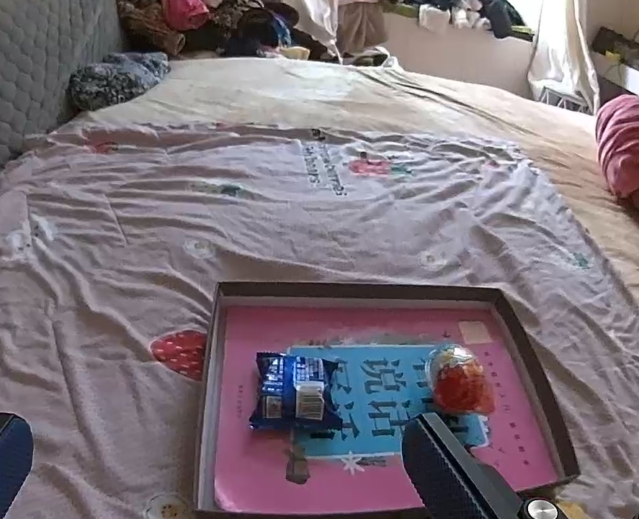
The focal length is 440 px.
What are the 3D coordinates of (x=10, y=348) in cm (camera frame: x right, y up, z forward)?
(-29.0, -8.4, 34.3)

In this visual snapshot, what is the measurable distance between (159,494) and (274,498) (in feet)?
0.274

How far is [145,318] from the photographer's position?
0.404 meters

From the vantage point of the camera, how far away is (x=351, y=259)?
511 millimetres

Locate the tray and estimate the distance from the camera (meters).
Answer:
(211, 407), 0.327 meters

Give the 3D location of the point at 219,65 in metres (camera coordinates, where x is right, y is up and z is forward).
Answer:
(-0.305, 0.649, 1.356)

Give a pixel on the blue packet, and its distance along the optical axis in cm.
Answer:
(292,391), 33.3 cm

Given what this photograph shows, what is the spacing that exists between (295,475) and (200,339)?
0.162m

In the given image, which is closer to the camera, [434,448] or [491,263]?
[434,448]

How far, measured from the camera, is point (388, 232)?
0.562 meters

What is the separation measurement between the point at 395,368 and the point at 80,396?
279mm

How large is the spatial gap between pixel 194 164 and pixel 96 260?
262 millimetres

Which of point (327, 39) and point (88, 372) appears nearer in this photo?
point (88, 372)

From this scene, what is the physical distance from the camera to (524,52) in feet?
8.446

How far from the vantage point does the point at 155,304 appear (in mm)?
421

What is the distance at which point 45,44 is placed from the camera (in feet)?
2.785

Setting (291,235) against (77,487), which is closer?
(77,487)

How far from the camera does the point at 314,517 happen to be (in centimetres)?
25.2

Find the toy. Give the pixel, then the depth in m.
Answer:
[462, 389], 0.331 m

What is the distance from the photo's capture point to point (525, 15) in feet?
8.704
